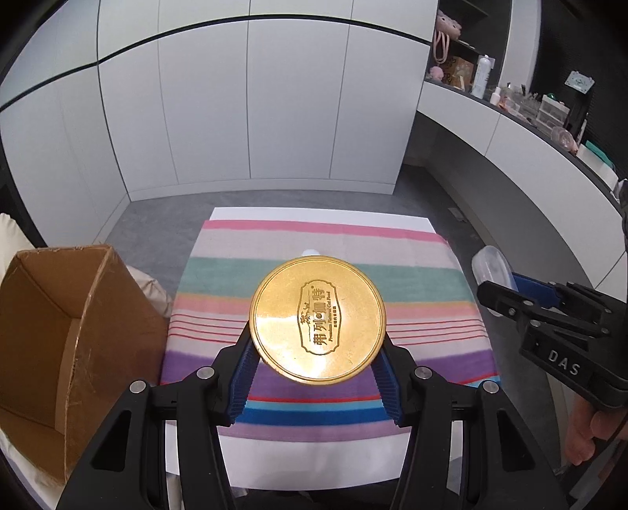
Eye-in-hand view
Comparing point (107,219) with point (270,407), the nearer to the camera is point (270,407).
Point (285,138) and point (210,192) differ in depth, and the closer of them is point (285,138).
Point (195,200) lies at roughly 129 cm from the camera.
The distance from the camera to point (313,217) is 53 cm.
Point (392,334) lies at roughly 36 cm from the camera.
